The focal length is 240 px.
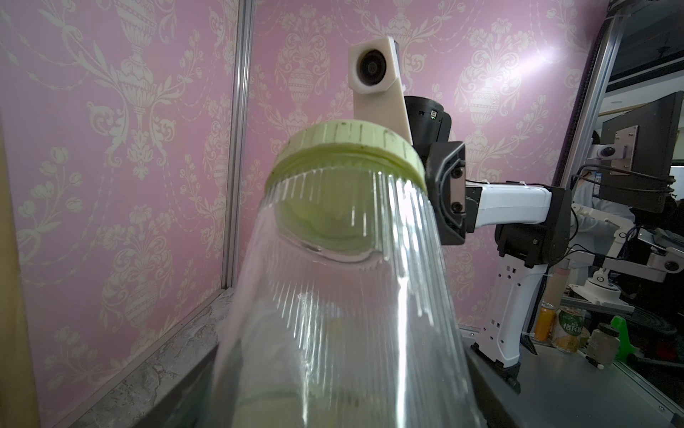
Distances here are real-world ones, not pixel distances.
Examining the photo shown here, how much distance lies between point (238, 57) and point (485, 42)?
2.394 ft

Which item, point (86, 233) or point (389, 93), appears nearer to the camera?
point (389, 93)

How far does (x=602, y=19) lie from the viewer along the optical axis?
2.087 feet

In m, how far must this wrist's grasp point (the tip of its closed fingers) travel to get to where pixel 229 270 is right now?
0.886

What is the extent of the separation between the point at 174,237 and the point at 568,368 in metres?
1.139

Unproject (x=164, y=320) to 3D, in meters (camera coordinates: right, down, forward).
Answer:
(-0.455, 0.269, 0.624)

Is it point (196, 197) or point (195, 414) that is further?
point (196, 197)

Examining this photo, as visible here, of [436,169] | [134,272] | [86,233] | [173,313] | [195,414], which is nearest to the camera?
[195,414]

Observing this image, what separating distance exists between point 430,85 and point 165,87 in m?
0.686

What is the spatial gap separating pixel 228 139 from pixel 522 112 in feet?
2.935

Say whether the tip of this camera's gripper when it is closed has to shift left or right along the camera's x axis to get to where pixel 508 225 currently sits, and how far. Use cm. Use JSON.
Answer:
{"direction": "right", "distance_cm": 31.6}

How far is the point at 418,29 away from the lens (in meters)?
0.695

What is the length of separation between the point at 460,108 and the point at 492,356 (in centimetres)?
60.7

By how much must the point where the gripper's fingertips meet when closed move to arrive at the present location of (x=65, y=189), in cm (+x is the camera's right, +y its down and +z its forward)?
(-43.3, -8.0, 28.2)

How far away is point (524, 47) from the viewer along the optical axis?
66.9 cm

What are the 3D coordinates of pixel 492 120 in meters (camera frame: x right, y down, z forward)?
(0.454, -0.247, 0.709)

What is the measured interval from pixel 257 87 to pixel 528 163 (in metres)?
0.867

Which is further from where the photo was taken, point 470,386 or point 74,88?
point 74,88

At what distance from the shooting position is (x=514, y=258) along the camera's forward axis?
1.431 feet

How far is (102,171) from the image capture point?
42.6 cm

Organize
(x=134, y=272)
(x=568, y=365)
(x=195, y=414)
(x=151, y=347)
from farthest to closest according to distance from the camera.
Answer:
1. (x=568, y=365)
2. (x=151, y=347)
3. (x=134, y=272)
4. (x=195, y=414)

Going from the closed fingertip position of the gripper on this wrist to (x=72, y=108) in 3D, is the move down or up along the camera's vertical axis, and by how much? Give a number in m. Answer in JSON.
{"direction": "up", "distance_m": 0.198}

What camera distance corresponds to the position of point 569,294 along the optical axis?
1.109 metres

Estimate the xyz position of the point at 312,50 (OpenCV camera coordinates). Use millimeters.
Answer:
(-82, -460, 740)

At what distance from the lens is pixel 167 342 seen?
58.5 cm

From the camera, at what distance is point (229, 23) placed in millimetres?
694

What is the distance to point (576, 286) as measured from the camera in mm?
1108
